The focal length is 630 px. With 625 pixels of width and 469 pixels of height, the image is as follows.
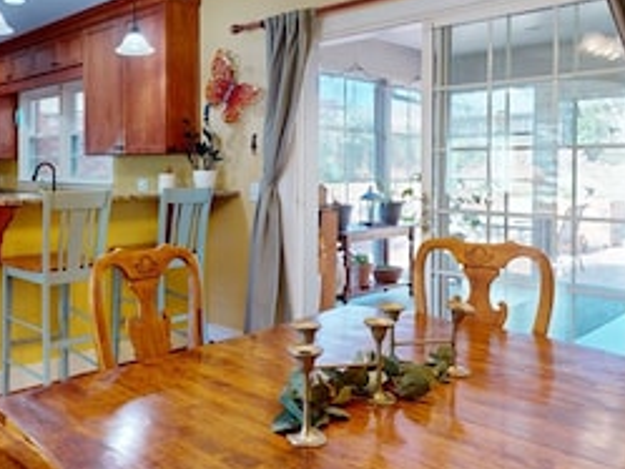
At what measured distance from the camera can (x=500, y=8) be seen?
10.00 ft

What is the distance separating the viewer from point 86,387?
134 centimetres

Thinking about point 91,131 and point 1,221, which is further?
point 91,131

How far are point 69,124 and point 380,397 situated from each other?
4716 millimetres

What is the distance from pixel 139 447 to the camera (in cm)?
110

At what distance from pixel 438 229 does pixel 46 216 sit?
76.3 inches

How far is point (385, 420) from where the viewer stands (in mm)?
1343

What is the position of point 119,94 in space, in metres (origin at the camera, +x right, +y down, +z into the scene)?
(-1.41, -1.02, 4.30)

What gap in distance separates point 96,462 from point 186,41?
11.7 ft

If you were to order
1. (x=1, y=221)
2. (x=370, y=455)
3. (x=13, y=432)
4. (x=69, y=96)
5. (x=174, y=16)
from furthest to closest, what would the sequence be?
(x=69, y=96) → (x=174, y=16) → (x=1, y=221) → (x=370, y=455) → (x=13, y=432)

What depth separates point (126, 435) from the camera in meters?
1.14

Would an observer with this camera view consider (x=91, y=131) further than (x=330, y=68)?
No

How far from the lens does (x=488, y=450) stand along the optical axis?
124 cm

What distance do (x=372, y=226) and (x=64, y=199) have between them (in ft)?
12.8

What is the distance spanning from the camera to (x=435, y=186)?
340 cm

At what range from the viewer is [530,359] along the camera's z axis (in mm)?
1805

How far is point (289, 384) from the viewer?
136cm

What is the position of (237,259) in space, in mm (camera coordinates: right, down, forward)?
(-526, 153, 4120)

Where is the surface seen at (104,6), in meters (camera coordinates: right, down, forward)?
(-1.52, -1.67, 4.24)

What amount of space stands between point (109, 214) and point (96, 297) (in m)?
1.66

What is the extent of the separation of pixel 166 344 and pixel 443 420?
0.78m

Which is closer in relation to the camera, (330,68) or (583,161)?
(583,161)

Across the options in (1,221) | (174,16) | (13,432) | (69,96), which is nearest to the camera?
(13,432)
